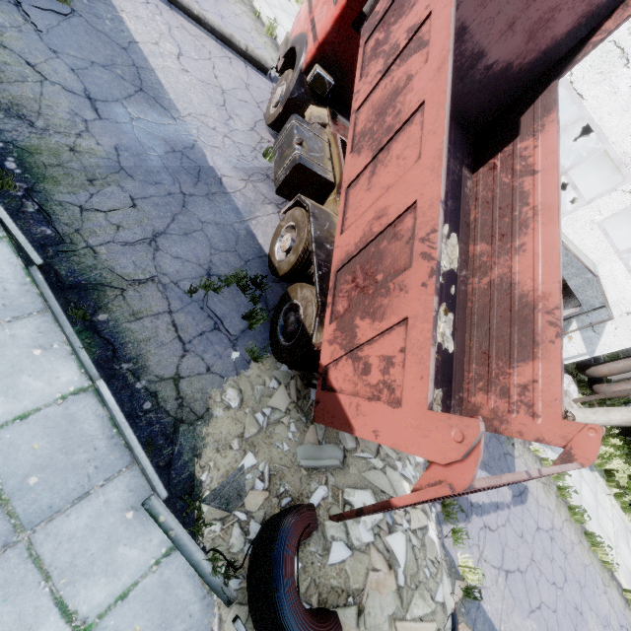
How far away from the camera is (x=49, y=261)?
3.78m

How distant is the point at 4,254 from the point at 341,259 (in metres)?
3.84

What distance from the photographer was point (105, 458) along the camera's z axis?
338 centimetres

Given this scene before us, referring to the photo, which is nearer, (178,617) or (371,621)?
(178,617)

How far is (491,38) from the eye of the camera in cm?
487

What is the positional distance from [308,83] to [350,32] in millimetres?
1121

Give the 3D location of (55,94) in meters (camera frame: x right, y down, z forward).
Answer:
(-3.93, -3.35, 4.77)

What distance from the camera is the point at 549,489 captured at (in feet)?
30.2

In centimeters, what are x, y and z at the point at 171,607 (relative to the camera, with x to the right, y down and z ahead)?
(-147, 298, 322)

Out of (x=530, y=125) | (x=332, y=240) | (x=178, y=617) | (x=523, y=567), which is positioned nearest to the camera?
(x=178, y=617)

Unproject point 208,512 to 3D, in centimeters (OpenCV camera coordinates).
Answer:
(-126, 231, 371)

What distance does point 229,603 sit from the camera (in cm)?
346

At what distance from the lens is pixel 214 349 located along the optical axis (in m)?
4.65

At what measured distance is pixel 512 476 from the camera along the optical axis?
283cm

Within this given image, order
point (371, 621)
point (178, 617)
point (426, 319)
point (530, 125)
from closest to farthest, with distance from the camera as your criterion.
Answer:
point (426, 319)
point (178, 617)
point (371, 621)
point (530, 125)

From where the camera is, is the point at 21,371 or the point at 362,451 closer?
the point at 21,371

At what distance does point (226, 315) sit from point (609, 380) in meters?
24.2

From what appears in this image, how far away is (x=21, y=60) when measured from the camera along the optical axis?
4.65 metres

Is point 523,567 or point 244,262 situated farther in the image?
point 523,567

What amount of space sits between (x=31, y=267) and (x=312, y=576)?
4784mm

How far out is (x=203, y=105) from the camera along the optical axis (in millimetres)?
6766

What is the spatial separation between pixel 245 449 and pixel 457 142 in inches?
250

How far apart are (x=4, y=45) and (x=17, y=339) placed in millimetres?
4569
